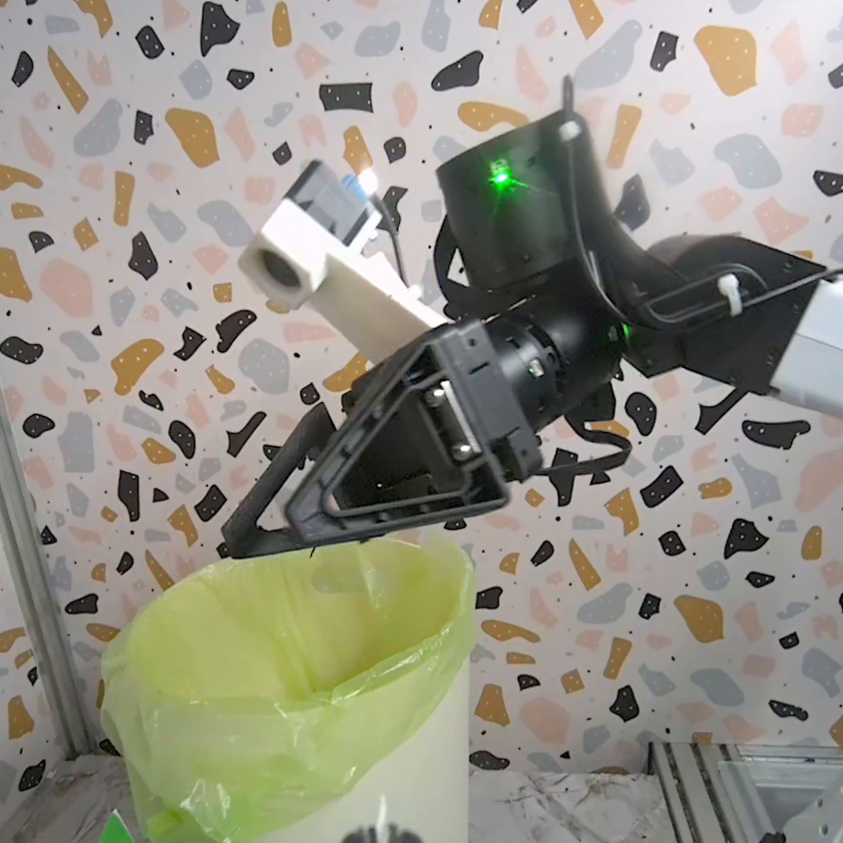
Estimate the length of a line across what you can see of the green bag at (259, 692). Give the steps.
Physical size ≈ 24.5 cm
Endpoints: (116, 746), (472, 612)
Apparent size = √((472 − 116)² + (746 − 612)²) = 380 px
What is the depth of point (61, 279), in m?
0.717
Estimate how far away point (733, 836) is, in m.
0.649
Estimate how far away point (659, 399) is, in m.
0.665
